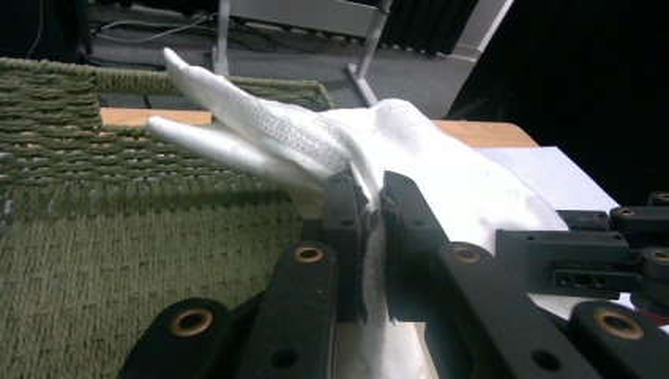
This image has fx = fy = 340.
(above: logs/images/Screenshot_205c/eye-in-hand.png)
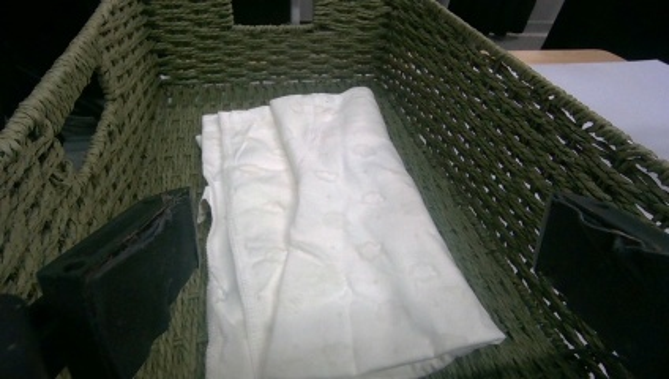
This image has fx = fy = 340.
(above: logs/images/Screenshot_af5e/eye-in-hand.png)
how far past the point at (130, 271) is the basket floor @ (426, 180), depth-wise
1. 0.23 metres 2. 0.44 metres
1
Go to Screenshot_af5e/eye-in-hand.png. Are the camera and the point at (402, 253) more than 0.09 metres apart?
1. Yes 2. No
1
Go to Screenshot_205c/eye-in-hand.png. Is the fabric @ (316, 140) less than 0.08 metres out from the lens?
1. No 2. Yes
1
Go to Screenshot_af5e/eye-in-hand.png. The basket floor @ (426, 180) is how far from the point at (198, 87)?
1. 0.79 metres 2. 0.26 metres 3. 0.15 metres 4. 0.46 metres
2
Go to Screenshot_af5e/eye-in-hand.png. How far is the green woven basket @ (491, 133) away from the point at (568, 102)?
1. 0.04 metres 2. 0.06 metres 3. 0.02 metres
2
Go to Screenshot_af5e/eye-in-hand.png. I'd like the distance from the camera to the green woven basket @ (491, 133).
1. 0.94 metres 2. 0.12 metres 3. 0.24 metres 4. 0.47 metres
3
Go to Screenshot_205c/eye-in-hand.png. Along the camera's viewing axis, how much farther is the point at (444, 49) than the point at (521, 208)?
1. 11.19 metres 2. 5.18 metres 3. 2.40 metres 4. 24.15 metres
3
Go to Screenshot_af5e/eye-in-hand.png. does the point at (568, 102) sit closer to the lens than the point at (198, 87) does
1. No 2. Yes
2
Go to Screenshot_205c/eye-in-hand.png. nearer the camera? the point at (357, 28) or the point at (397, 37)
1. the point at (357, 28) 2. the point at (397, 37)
1
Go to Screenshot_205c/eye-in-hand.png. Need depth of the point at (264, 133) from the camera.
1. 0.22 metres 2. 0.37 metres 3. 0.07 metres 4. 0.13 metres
4
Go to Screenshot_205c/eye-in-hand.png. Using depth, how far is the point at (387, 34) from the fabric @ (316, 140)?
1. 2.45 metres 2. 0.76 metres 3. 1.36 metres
1
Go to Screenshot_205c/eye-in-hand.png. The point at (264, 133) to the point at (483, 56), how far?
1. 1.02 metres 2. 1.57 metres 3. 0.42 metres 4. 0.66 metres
2
